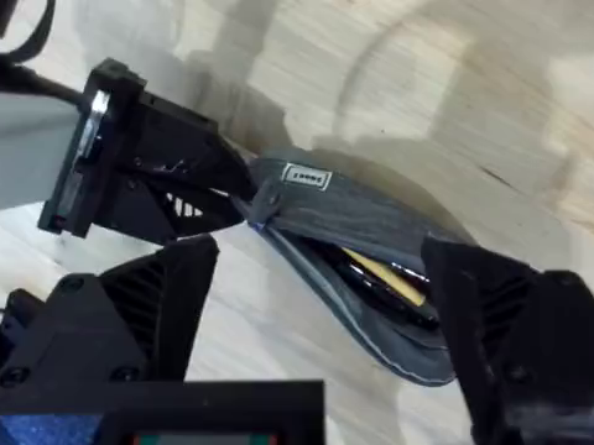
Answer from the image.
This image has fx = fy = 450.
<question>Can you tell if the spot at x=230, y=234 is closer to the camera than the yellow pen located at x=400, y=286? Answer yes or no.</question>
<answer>no</answer>
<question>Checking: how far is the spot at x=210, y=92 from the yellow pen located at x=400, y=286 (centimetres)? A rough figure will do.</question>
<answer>~23 centimetres</answer>
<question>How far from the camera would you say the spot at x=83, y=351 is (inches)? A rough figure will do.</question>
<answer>~5 inches</answer>
